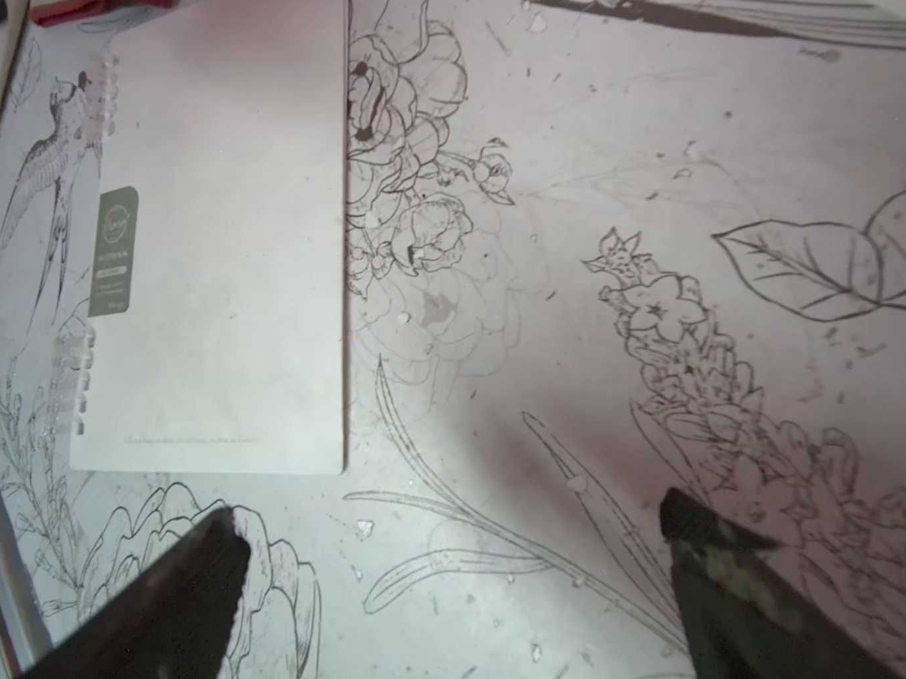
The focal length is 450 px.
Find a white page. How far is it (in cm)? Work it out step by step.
Position in the image: (218, 361)
Edge pixels: (206, 471), (210, 0)
Span in the image = sqrt((210 - 206)^2 + (471 - 0)^2) = 471 px
Actual span ≈ 21.7 cm
Depth = focal length * actual span / span in the image = 450 * 21.7 / 471 = 20.7 cm
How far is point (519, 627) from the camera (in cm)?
13.4
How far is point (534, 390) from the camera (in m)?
0.143
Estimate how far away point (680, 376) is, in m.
0.129
